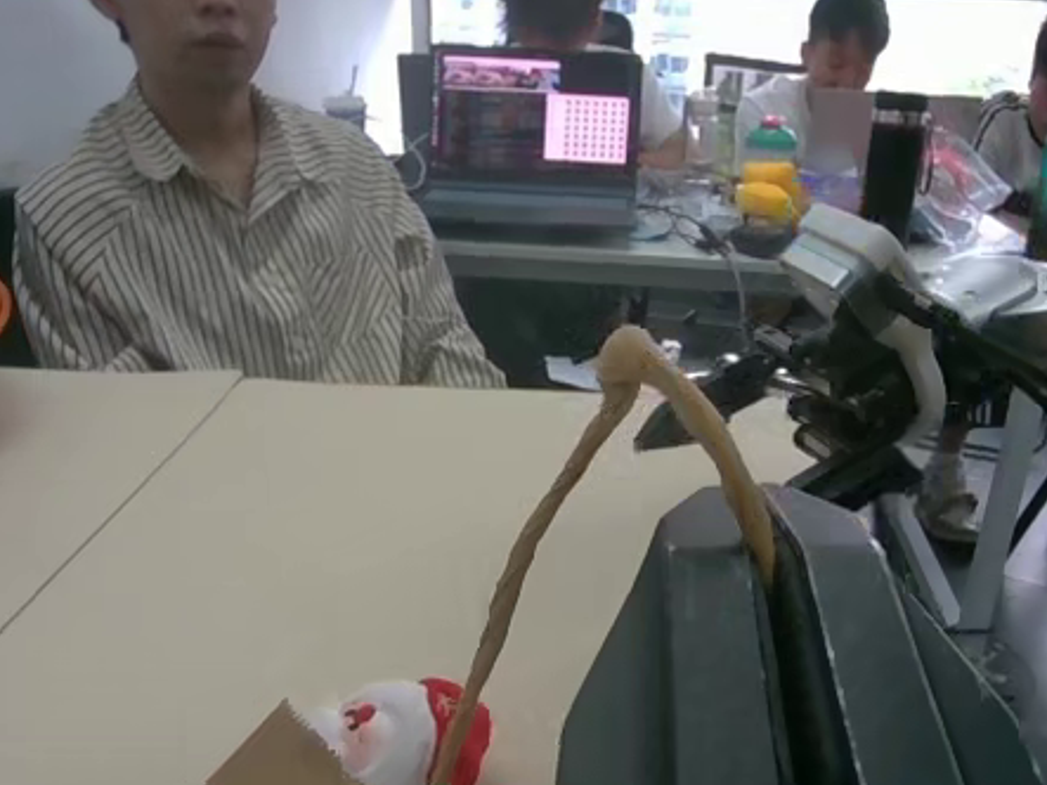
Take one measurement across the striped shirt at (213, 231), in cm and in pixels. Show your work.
Real size ≈ 40.9 cm
Endpoints: (18, 221), (434, 243)
Size in the image = √((434 - 18)² + (243 - 221)²) = 417 px
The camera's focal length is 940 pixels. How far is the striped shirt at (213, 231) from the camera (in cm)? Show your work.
Distance = focal length · real size / size in the image = 940 · 40.9 / 417 = 92.2 cm
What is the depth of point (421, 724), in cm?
32.4
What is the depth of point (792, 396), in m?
0.41
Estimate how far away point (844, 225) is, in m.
0.38
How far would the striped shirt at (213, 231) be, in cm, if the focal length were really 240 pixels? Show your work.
Distance = focal length · real size / size in the image = 240 · 40.9 / 417 = 23.5 cm
